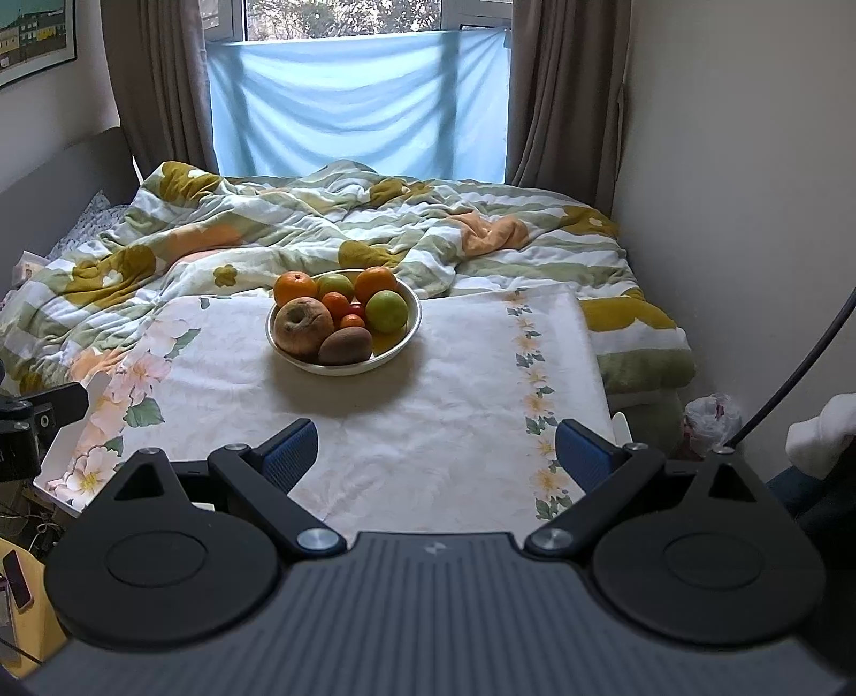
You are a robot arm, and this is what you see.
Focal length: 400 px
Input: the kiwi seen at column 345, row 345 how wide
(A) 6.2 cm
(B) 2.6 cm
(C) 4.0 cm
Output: (C)
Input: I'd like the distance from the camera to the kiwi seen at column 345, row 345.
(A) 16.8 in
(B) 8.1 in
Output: (A)
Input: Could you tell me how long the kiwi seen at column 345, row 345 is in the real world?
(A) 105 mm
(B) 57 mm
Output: (B)
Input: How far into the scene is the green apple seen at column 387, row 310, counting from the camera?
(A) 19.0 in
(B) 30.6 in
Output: (A)
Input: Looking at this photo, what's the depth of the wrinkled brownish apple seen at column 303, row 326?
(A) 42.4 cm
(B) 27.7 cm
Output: (A)
